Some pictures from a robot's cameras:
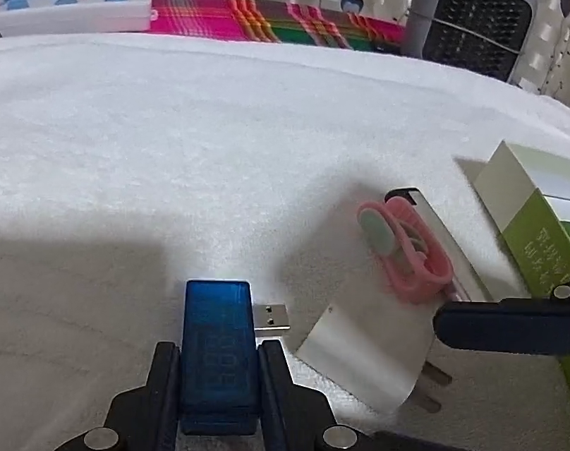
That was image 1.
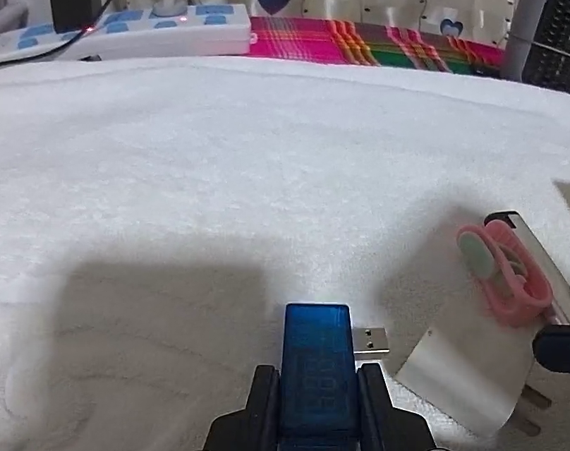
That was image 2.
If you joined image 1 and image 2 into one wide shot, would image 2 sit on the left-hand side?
yes
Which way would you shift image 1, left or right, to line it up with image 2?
right
